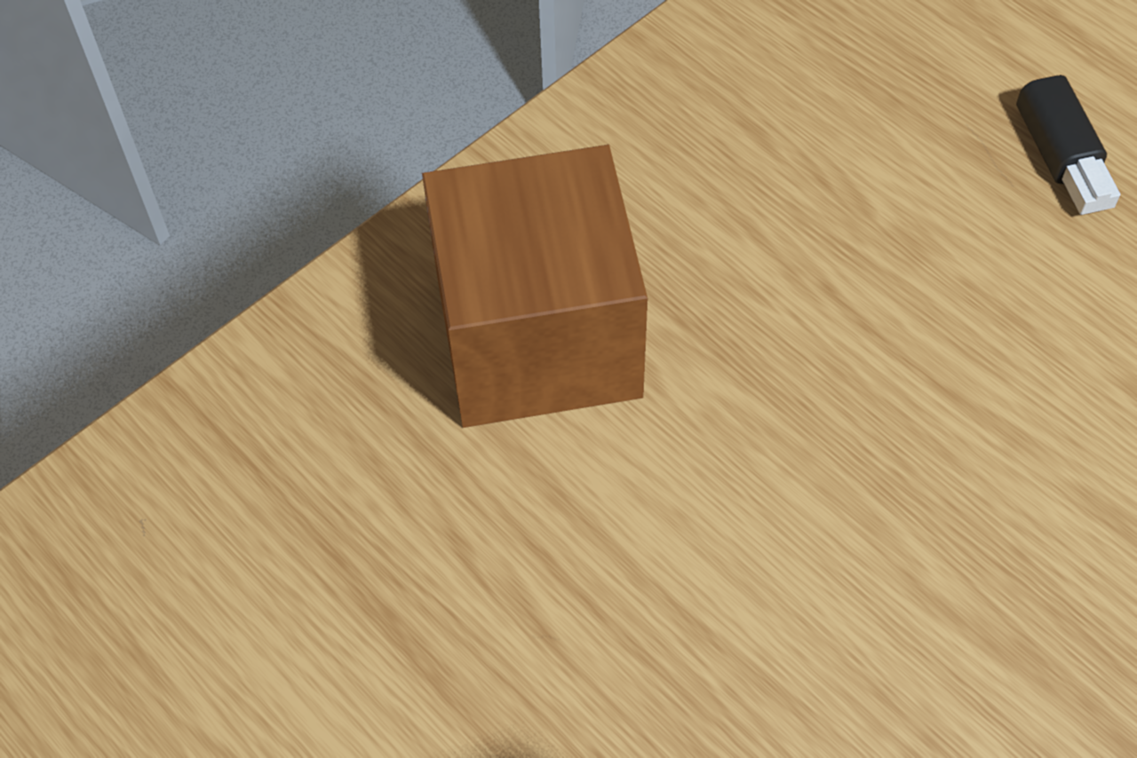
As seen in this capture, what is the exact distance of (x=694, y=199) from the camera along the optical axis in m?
0.527

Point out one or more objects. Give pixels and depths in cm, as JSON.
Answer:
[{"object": "block", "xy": [537, 284], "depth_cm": 44.5}]

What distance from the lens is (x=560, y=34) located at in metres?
1.621

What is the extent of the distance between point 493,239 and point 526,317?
1.08 inches

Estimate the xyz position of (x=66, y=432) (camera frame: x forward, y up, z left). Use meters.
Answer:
(1.532, -0.050, 0.470)

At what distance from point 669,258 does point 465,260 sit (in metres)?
0.089

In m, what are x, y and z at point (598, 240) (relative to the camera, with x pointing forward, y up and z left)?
(0.452, 0.038, -0.008)

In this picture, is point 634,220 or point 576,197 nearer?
point 576,197

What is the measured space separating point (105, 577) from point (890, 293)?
0.249 meters

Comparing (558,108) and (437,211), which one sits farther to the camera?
(558,108)

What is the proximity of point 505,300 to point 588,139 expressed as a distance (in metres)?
0.116

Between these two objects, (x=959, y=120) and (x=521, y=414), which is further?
(x=959, y=120)

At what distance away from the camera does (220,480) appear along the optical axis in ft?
1.565

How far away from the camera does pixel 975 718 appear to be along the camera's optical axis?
436 millimetres

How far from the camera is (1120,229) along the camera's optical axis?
0.518 meters

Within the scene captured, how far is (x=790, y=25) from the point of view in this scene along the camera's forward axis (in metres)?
0.565

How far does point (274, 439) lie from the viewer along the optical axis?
48.4 centimetres

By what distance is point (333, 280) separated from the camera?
0.513m
